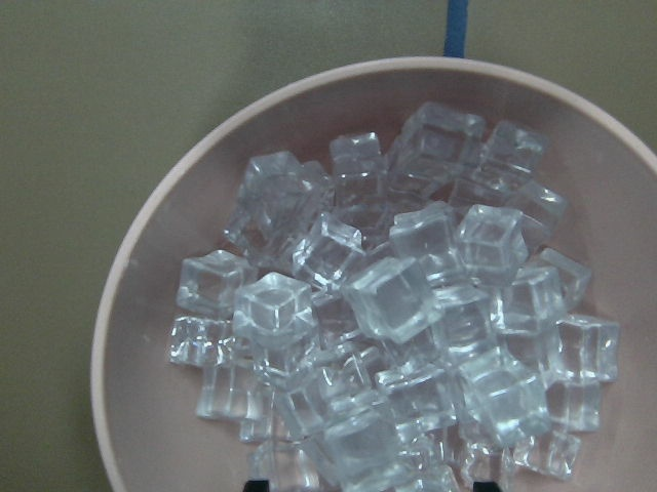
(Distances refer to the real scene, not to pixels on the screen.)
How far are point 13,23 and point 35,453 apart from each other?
0.217 metres

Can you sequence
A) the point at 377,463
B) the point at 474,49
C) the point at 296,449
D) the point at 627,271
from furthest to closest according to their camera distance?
the point at 474,49
the point at 296,449
the point at 627,271
the point at 377,463

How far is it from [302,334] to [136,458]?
0.234ft

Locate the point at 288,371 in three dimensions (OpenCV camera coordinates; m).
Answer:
(-0.016, 0.051, 0.191)

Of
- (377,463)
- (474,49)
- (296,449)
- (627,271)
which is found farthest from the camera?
(474,49)

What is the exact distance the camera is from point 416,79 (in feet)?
0.473

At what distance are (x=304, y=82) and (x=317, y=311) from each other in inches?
3.62

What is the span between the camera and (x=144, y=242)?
0.474 feet

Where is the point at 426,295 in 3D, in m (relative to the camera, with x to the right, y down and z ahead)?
(0.032, 0.017, 0.159)

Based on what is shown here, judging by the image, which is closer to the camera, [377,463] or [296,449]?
[377,463]

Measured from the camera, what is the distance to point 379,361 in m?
0.191

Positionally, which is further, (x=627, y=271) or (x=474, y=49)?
(x=474, y=49)

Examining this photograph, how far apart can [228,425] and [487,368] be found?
109 millimetres

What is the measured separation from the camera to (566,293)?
193 mm

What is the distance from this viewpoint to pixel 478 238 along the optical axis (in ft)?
0.579

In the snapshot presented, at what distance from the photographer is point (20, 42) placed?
0.227 metres

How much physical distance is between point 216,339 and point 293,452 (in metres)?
0.062

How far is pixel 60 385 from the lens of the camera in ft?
0.801

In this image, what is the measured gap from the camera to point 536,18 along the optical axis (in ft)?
0.762

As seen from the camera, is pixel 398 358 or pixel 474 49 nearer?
pixel 398 358

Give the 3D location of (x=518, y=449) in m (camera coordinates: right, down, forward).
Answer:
(0.079, 0.086, 0.198)

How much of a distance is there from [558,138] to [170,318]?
0.154m

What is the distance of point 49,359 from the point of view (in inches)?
9.56
